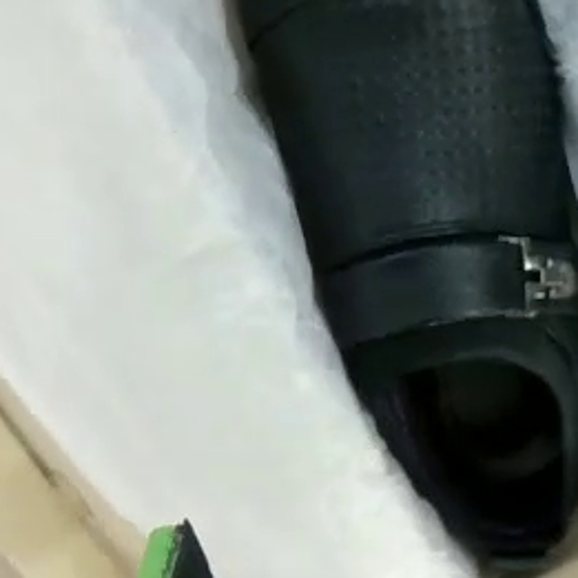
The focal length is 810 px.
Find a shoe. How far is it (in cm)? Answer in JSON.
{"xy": [395, 29], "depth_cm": 21.8}
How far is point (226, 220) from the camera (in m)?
0.217
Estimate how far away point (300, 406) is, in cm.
24.0
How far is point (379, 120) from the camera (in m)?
0.225
